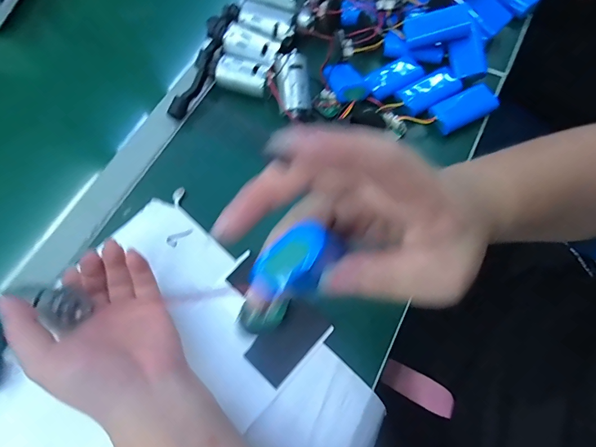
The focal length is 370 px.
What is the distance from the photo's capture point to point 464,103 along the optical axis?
1.308 ft

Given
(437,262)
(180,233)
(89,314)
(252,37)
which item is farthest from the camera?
(252,37)

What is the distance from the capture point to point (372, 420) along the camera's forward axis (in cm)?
30.5

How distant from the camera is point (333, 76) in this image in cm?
40.6

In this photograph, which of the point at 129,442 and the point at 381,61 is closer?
the point at 129,442

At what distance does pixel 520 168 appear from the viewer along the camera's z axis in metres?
0.243

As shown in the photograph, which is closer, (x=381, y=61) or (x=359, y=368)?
(x=359, y=368)

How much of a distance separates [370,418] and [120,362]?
197 millimetres

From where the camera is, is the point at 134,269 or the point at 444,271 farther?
the point at 134,269

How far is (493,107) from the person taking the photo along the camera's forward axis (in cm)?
39.2

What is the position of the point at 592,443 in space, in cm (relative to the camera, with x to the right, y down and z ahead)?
(18.2, 13.6, 23.0)

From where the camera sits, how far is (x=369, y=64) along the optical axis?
44.2cm

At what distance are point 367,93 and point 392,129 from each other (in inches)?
1.85

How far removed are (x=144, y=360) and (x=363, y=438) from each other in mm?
179

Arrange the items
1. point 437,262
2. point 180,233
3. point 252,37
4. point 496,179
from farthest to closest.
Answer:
point 252,37
point 180,233
point 496,179
point 437,262

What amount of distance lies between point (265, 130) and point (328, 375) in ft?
0.854

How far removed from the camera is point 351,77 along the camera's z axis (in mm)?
398

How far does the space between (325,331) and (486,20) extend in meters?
0.402

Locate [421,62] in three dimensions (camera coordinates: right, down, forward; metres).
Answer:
(0.141, -0.184, 0.427)

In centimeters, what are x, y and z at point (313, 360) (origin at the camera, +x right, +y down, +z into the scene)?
(1.3, 11.6, 31.5)

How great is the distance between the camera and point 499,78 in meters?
0.433

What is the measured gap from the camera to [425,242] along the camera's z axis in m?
0.181

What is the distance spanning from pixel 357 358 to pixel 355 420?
4.7cm
